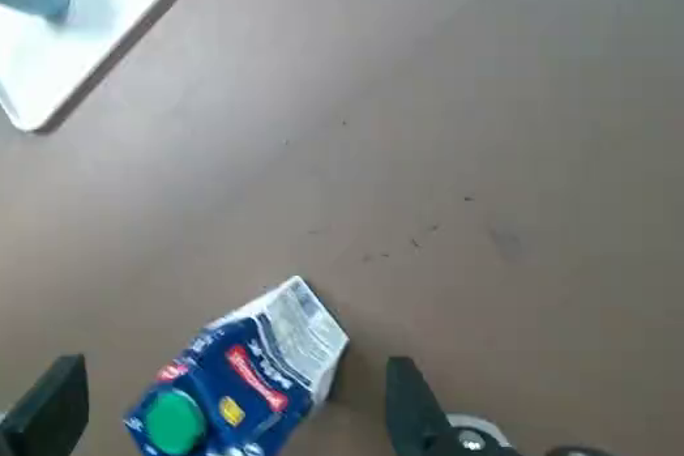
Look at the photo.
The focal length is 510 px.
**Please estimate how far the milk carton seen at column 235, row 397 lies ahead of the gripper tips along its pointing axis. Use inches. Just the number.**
4.5

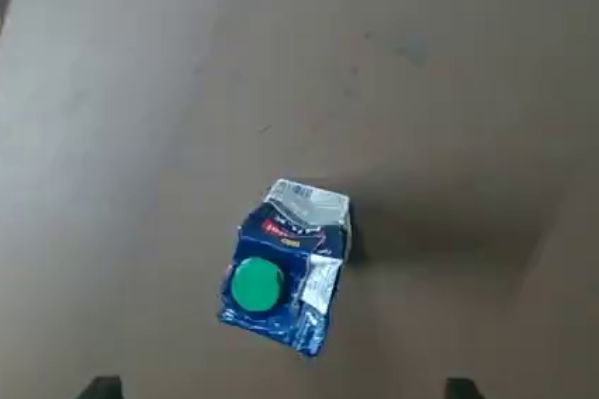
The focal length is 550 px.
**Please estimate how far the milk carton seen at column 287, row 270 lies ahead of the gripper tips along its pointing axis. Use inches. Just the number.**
7.4

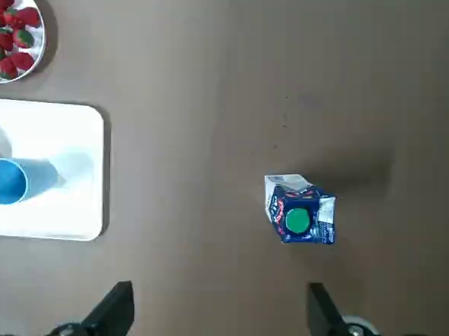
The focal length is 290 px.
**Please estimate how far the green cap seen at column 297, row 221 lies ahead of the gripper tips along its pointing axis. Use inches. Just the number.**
9.8

